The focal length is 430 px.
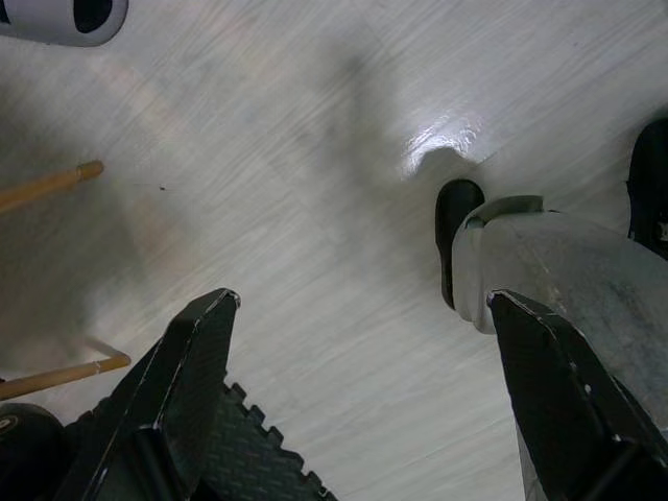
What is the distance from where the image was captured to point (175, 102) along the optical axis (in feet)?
2.057

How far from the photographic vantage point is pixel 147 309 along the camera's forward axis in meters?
0.759

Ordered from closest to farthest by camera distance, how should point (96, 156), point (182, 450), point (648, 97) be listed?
point (182, 450)
point (648, 97)
point (96, 156)

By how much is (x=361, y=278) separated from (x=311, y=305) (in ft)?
0.311

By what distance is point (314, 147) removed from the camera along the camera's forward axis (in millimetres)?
617

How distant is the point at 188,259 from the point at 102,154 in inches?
8.43

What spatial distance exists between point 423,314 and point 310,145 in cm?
30.9

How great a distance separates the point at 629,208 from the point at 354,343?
17.32 inches

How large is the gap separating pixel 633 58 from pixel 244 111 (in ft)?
1.651

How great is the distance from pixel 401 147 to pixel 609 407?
0.556 metres

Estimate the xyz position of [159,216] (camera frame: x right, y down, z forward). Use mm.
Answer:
(-292, -54, 695)

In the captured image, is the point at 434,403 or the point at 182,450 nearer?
the point at 182,450

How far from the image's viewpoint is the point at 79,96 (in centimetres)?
65.2

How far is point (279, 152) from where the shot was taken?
628mm

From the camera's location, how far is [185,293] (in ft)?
2.423

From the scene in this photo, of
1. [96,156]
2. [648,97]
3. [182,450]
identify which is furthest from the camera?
[96,156]

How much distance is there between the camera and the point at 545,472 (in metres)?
0.084

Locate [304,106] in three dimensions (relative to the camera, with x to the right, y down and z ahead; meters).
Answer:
(-0.047, -0.202, 0.603)

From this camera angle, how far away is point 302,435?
0.768 m

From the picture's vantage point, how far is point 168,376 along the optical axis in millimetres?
74

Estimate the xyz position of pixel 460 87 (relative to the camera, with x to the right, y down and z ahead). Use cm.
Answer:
(16.2, -21.4, 55.9)

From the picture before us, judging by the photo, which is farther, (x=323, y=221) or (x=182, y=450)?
(x=323, y=221)

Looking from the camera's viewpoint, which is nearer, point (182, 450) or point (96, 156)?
point (182, 450)
